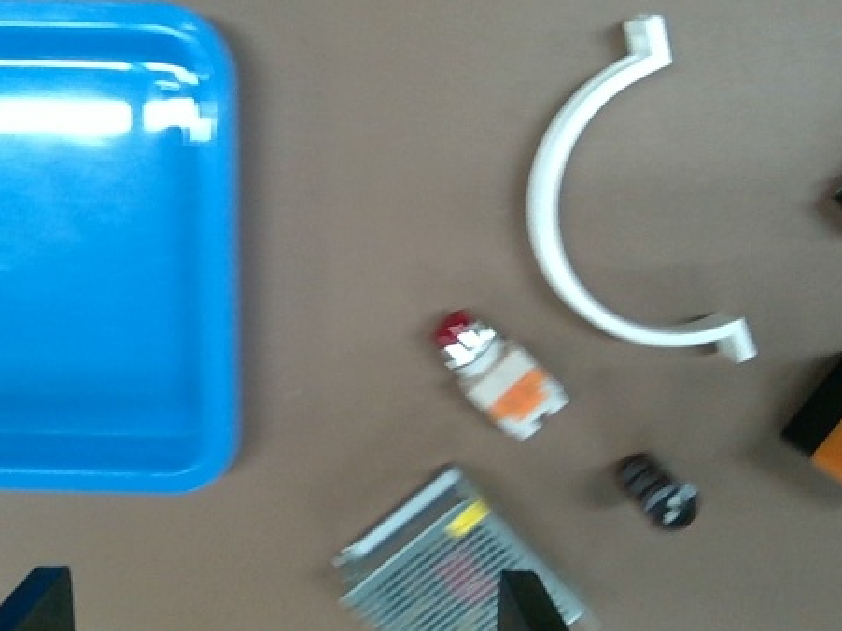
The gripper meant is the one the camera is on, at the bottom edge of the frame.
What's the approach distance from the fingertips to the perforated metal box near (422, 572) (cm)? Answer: Approx. 25.3 cm.
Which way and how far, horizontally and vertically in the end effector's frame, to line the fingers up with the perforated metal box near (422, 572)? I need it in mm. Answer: Go 64 mm right and 99 mm down.
